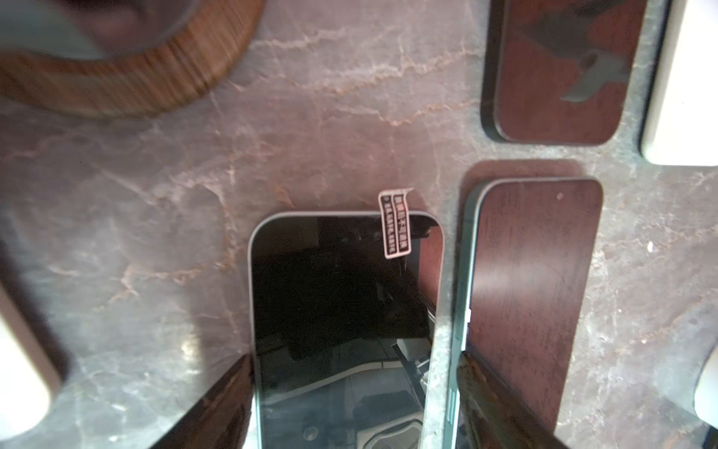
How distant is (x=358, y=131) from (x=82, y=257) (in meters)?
0.10

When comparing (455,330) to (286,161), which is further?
(455,330)

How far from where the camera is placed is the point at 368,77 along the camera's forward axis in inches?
3.52

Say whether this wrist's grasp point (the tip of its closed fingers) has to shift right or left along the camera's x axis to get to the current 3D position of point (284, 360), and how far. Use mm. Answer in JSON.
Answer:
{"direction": "left", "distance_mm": 25}

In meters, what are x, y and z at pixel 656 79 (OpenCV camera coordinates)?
(0.149, -0.066, 0.125)

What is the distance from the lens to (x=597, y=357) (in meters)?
0.16

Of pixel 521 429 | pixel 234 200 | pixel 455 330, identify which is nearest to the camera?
pixel 521 429

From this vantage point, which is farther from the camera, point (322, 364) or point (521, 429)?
point (322, 364)

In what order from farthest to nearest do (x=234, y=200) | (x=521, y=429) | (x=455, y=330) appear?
1. (x=455, y=330)
2. (x=234, y=200)
3. (x=521, y=429)

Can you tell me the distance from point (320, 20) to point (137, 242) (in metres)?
0.09

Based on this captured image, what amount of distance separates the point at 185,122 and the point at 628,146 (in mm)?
201

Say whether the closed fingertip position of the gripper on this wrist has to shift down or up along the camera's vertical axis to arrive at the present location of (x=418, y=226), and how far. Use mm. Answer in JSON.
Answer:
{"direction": "up", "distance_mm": 49}

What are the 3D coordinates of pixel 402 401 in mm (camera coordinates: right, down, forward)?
(20, 73, 111)

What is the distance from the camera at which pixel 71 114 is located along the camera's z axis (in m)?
0.07

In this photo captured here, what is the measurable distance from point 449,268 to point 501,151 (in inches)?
2.09

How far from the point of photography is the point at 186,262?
0.278 feet

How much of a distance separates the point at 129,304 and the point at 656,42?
0.25 m

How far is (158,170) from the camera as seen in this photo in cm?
7.8

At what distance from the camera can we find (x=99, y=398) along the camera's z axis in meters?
0.09

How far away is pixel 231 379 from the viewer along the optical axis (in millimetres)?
79

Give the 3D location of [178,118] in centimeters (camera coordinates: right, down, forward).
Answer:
(-5.4, -3.0, 7.7)

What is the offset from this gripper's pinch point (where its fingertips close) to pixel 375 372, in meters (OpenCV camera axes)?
(0.008, 0.006, 0.009)

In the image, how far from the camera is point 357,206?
9.7 cm

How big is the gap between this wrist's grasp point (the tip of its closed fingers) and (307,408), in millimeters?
25

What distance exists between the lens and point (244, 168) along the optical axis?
3.31 inches

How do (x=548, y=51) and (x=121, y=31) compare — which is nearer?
(x=121, y=31)

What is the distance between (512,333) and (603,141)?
0.09 metres
